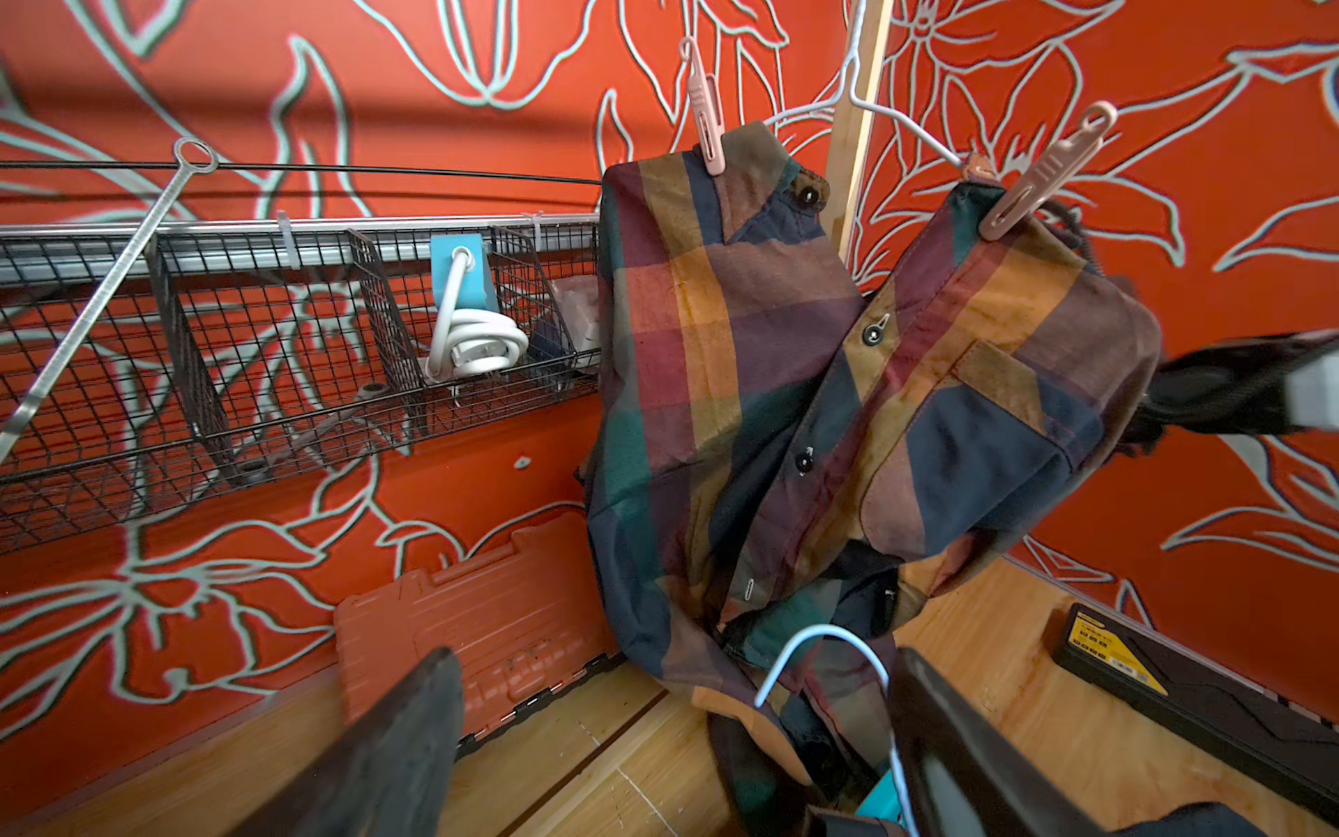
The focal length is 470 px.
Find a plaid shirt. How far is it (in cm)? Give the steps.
Position in the image: (830, 434)
Edges: (600, 268), (993, 552)
Span in pixels = √((993 − 600)² + (552 − 268)²) = 485 px
Actual span ≈ 33.1 cm
Depth = focal length × actual span / span in pixels = 470 × 33.1 / 485 = 32.1 cm
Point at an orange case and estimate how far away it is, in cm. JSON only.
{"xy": [513, 608], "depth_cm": 47.8}
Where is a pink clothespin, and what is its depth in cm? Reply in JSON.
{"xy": [704, 94], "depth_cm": 31.1}
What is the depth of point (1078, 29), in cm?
54.6
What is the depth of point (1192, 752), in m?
0.438
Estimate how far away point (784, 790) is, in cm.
37.4
